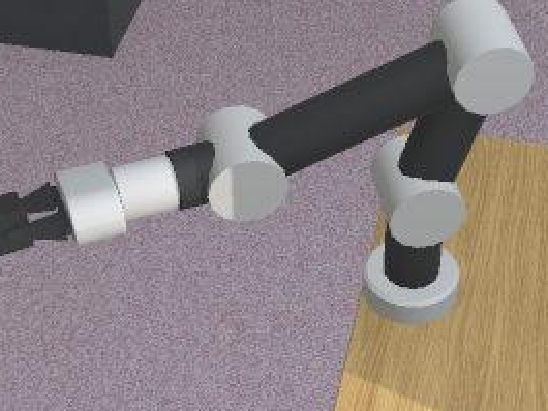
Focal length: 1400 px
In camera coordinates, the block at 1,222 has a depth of 1.33 metres.
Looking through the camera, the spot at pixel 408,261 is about 1.46 metres away.
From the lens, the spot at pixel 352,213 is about 2.88 metres away.
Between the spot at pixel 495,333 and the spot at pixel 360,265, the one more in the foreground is the spot at pixel 495,333.
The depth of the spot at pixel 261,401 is 2.53 metres.
